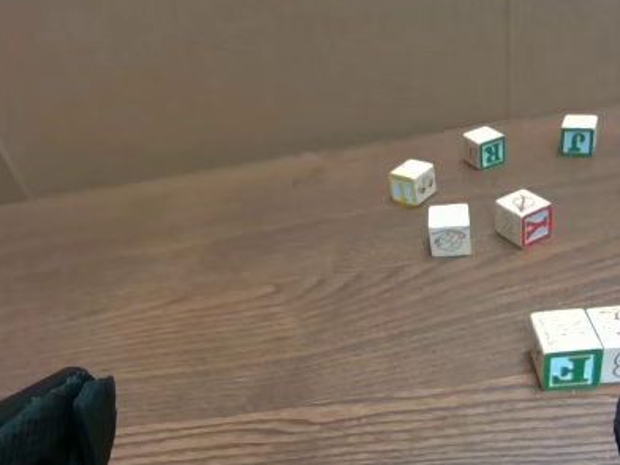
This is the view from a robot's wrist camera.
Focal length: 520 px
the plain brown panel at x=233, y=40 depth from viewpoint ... 57.3 cm.
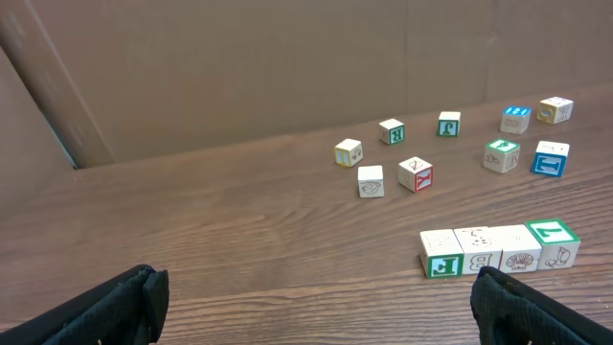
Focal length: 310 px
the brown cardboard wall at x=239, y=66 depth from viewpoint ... 57.2 cm.
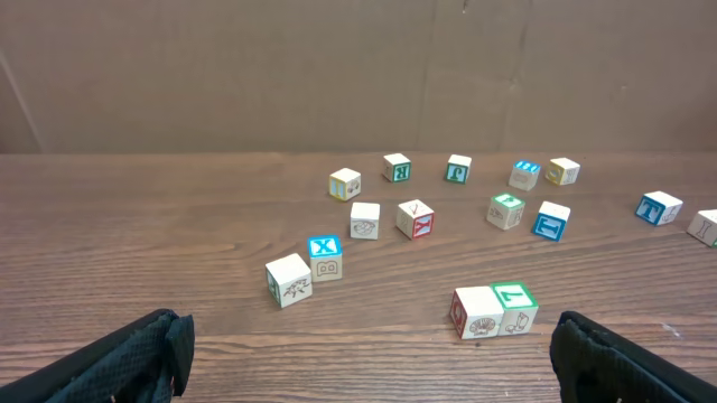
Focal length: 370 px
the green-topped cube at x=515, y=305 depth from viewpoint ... 28.8 cm.
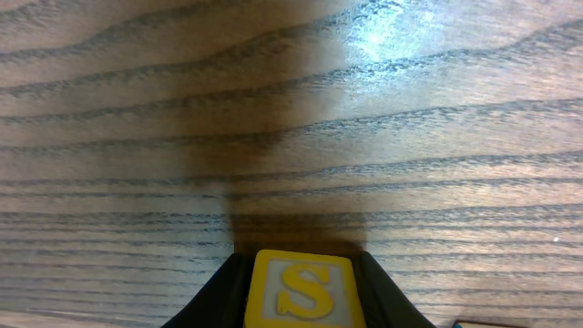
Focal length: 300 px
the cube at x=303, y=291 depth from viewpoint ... 7.5 cm.
